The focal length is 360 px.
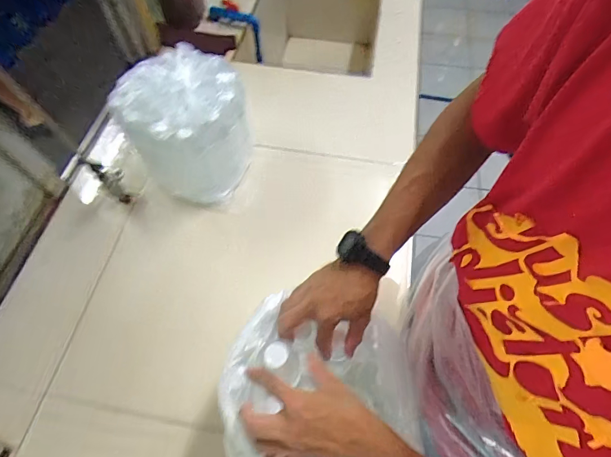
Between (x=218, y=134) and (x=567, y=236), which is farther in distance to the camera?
(x=218, y=134)

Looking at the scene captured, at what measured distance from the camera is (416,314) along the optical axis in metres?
0.545

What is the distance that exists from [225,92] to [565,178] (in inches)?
23.82

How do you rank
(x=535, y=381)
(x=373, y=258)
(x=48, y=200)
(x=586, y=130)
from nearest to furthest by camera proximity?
(x=586, y=130) < (x=535, y=381) < (x=373, y=258) < (x=48, y=200)

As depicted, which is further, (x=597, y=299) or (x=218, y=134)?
(x=218, y=134)

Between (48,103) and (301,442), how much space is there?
59.56 inches

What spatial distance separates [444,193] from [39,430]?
72.6 centimetres

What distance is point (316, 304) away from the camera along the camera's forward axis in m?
0.454

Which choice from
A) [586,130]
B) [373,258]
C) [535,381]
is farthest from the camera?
[373,258]

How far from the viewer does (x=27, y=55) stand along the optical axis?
3.828ft

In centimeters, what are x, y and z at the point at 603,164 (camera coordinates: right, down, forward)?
(17.0, -3.7, 20.7)

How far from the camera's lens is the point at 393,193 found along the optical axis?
46.2 cm

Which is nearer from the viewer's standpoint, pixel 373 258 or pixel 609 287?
pixel 609 287

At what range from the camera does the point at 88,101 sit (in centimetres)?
131.9

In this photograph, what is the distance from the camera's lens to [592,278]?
0.225 m

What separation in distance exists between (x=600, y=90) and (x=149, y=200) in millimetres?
811

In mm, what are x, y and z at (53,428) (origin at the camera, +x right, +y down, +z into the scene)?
(-413, 328, 595)

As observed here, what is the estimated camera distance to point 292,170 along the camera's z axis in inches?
33.74

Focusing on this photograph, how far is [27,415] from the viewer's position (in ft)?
2.026

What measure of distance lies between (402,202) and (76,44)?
1.162 metres

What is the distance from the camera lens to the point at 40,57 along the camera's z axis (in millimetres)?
1162

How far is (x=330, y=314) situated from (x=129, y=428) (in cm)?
43.4

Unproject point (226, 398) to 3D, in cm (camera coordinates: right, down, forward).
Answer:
(-9.8, 21.2, 45.4)
